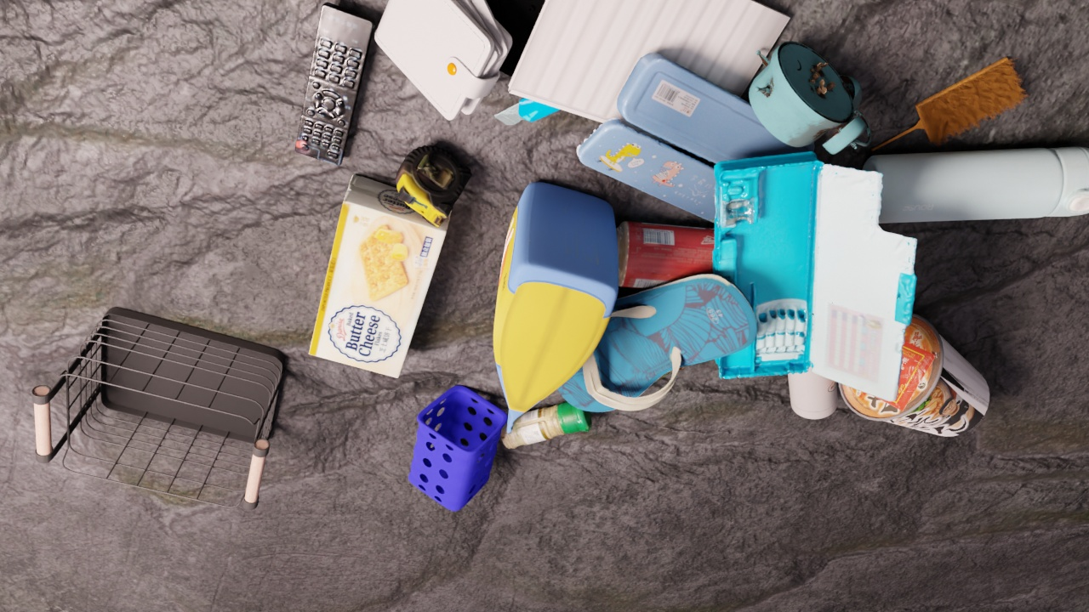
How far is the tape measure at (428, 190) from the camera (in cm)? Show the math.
Edges: (452, 152), (411, 209)
Actual span ≈ 6.7 cm
Apparent span = √((452 - 411)² + (209 - 152)²) = 70 px
Focal length ≈ 780 px
Distance = focal length · actual span / apparent span = 780 · 6.7 / 70 = 74.7 cm
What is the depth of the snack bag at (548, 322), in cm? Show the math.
Edges: (549, 183), (508, 433)
Actual span ≈ 25.4 cm
Apparent span = √((549 - 508)² + (433 - 183)²) = 253 px
Distance = focal length · actual span / apparent span = 780 · 25.4 / 253 = 78.3 cm
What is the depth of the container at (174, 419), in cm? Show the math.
Edges: (32, 389), (270, 446)
Actual span ≈ 28.1 cm
Apparent span = √((270 - 32)² + (446 - 389)²) = 245 px
Distance = focal length · actual span / apparent span = 780 · 28.1 / 245 = 89.5 cm
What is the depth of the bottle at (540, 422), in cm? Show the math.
Edges: (502, 437), (589, 417)
Actual span ≈ 11.0 cm
Apparent span = √((589 - 502)² + (437 - 417)²) = 89 px
Distance = focal length · actual span / apparent span = 780 · 11.0 / 89 = 96.4 cm
